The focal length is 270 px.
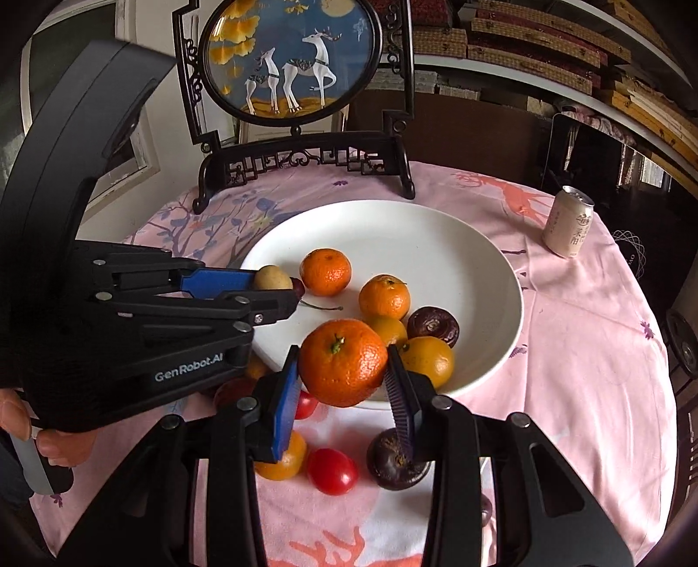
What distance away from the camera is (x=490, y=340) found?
187mm

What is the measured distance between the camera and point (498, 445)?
61mm

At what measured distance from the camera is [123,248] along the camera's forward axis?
102 mm

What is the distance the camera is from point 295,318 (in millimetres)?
228

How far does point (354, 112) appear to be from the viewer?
102.9 cm

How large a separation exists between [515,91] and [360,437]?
4.345 ft

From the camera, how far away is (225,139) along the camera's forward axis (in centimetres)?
125.7

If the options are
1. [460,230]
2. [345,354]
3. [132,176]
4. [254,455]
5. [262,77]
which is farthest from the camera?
[132,176]

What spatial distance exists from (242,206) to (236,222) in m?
0.052

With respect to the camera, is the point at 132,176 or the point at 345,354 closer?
the point at 345,354

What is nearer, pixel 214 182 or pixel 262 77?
pixel 262 77

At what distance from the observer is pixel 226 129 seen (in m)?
1.229

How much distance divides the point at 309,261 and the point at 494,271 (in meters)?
0.178

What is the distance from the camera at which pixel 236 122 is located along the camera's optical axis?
1.224 metres

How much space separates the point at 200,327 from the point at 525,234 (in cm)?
40.7

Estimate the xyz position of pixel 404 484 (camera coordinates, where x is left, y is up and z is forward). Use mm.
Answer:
(-34, -116, 122)

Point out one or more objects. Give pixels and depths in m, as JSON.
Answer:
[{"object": "cherry tomato", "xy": [333, 471], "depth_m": 0.126}]

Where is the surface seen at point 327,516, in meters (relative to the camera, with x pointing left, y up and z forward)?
(0.011, -0.143, 0.120)
